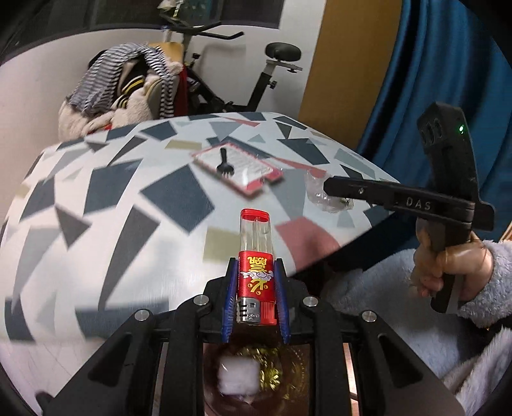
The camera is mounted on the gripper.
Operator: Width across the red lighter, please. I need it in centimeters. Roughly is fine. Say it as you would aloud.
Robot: Two centimetres
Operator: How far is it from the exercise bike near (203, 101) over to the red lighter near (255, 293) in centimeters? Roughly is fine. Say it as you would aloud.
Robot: One hundred thirty-one centimetres
